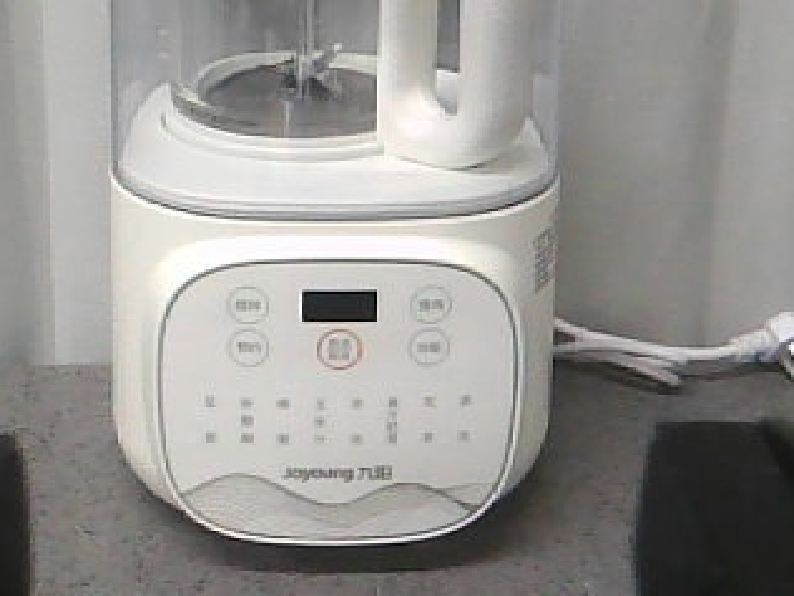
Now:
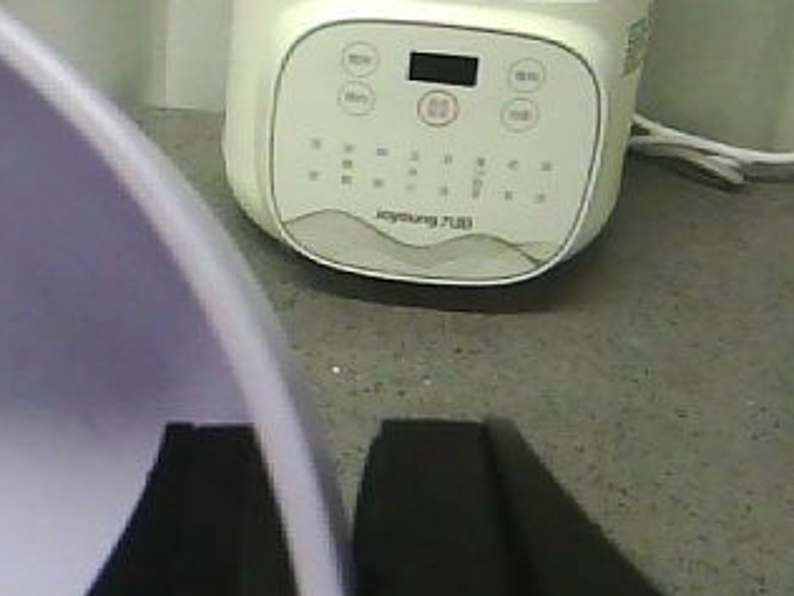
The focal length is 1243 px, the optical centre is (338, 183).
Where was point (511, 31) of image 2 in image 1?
[408, 258]
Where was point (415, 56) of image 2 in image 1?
[308, 296]
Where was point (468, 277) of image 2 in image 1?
[395, 534]
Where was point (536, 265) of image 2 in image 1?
[468, 511]
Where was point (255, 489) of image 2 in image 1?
on the gripper
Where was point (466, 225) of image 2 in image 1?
[385, 474]
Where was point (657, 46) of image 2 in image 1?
[571, 246]
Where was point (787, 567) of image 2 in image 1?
out of view
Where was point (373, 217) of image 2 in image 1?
[282, 477]
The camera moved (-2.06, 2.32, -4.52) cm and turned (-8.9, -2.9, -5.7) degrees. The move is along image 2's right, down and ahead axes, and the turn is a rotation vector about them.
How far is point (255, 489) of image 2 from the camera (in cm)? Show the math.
Match in image 1: it moves with the camera, so can't triangulate
Depth by eye ≈ 10.0 cm
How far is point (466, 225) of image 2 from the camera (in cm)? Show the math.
Match in image 1: (385, 474)
Lens distortion: small
Corrected for the turn = (385, 474) rotated by (8.9, 2.9, 5.7) degrees = (427, 283)
Parallax in y = 283 − 225 = 58 px
Pixels from centre = 283 − 183 = 100 px
Depth = (focal length × move down − pixels from centre × move ahead) ÷ parallax = (1243 × 2.32 − 100 × (-4.52)) ÷ 58 = (2883.76 − (-452)) ÷ 58 = 3335.76 ÷ 58 = 57.5 cm
